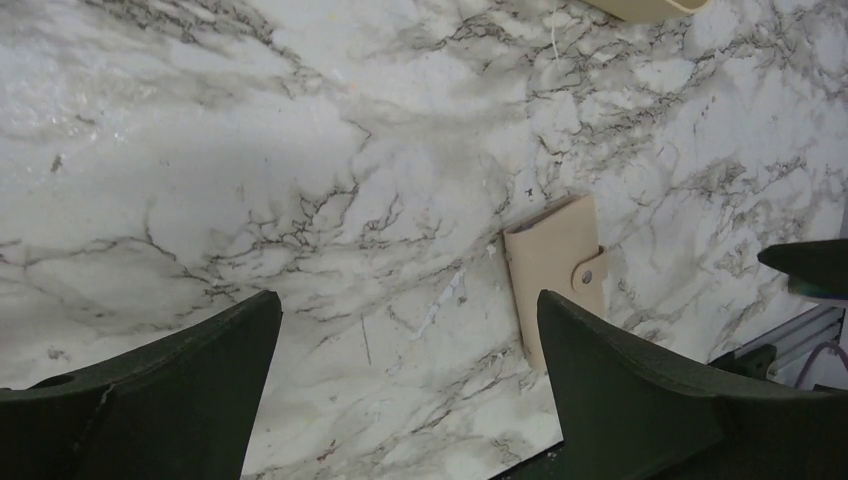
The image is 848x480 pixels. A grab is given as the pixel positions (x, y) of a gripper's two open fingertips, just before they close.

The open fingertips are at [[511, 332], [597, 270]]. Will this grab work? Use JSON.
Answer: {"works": true}

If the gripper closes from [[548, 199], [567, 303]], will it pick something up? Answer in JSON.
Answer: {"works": true}

